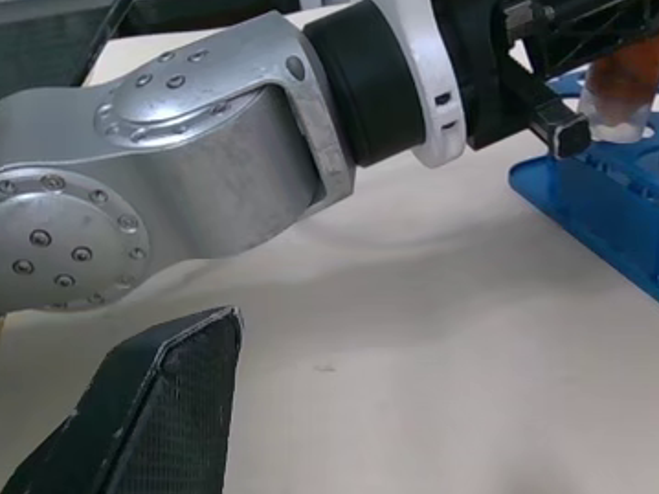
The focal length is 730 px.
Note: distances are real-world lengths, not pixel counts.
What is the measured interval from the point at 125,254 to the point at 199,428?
0.135 m

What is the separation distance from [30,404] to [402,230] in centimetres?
16.3

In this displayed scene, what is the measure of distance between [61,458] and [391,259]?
0.243m

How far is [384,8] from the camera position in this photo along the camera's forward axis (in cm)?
20.7

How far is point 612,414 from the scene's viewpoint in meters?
0.207

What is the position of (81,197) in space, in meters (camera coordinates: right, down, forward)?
(-0.065, -0.013, 0.202)

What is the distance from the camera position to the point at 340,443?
0.705ft

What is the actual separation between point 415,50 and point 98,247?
103mm

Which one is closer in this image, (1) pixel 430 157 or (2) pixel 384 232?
(1) pixel 430 157

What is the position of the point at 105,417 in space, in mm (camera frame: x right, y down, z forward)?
(-21, 16, 70)

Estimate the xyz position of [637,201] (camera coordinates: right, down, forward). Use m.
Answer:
(0.106, -0.016, 0.243)

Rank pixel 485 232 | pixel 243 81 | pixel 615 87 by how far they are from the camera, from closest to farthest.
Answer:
pixel 243 81 → pixel 615 87 → pixel 485 232

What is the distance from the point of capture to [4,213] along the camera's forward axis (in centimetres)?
20.1

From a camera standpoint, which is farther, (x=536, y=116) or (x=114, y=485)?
(x=536, y=116)

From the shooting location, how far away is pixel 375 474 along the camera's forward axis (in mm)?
203

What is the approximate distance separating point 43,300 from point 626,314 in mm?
190

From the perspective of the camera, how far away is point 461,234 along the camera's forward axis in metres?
0.312

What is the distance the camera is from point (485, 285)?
0.908 feet

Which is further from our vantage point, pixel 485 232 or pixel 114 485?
pixel 485 232

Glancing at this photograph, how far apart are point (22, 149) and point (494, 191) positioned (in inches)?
8.25

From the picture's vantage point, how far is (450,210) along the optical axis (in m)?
0.333

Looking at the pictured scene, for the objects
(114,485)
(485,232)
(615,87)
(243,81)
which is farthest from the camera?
(485,232)

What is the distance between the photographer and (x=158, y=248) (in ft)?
0.708
